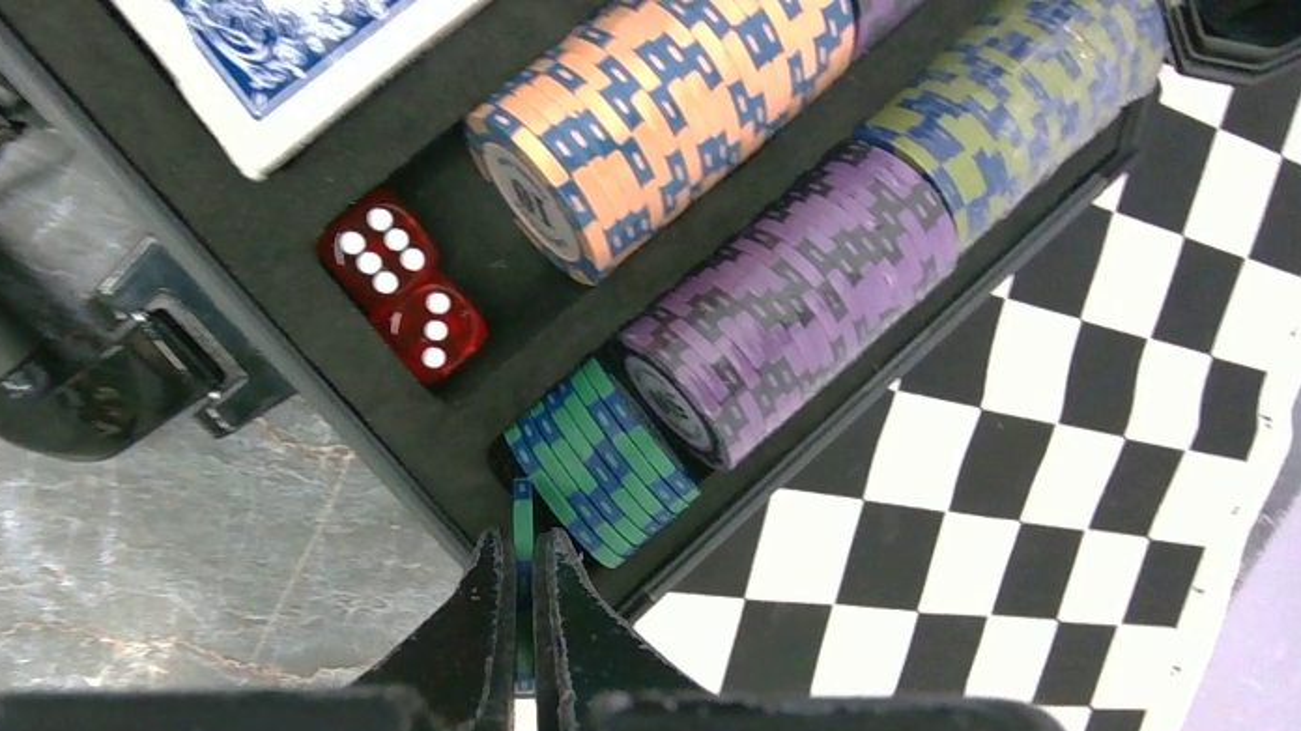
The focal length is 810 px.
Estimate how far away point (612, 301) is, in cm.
16.4
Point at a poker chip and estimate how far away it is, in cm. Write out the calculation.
Pixel: (602, 468)
Endpoints: (543, 399), (656, 531)
Apparent span = √((656 - 543)² + (531 - 399)²) = 174 px
Actual span ≈ 3.6 cm
Depth = focal length × actual span / apparent span = 810 × 3.6 / 174 = 16.8 cm
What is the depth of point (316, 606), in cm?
21.4
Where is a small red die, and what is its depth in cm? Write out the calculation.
Pixel: (432, 326)
Endpoints: (398, 356), (469, 301)
Apparent span = √((469 - 398)² + (356 - 301)²) = 90 px
Actual span ≈ 1.8 cm
Depth = focal length × actual span / apparent span = 810 × 1.8 / 90 = 16.2 cm
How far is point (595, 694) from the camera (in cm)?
7.5
